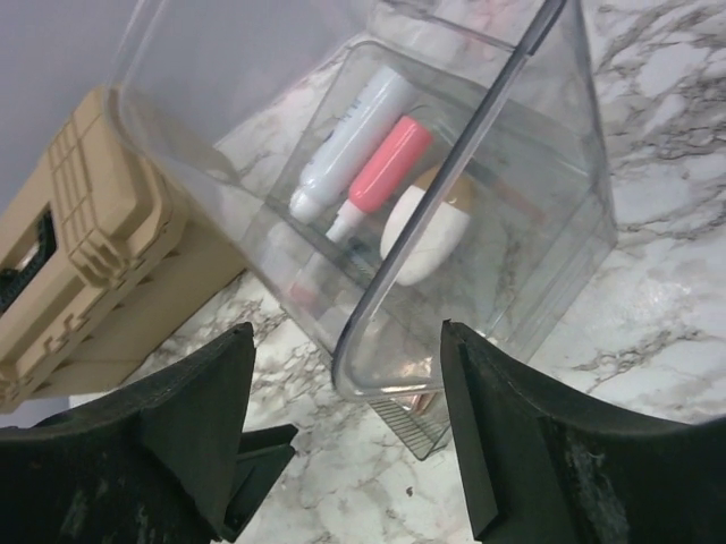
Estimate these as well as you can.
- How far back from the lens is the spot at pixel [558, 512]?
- 6.5 centimetres
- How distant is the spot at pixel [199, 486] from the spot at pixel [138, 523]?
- 2.5 centimetres
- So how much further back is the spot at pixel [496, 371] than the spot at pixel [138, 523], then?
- 2.4 centimetres
